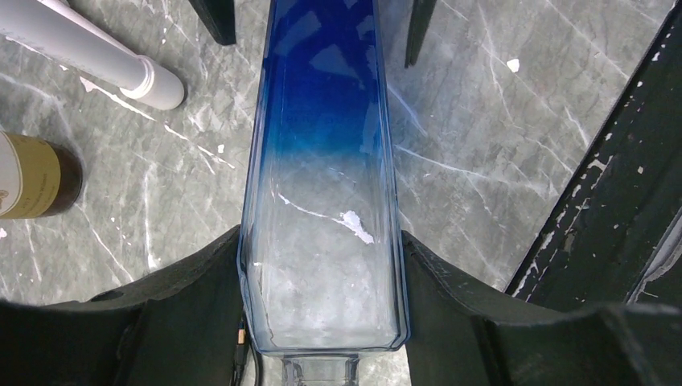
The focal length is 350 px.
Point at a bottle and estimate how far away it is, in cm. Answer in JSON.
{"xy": [41, 170], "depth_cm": 29.4}
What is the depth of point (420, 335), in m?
0.106
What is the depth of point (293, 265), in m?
0.124
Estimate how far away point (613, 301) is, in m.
0.231
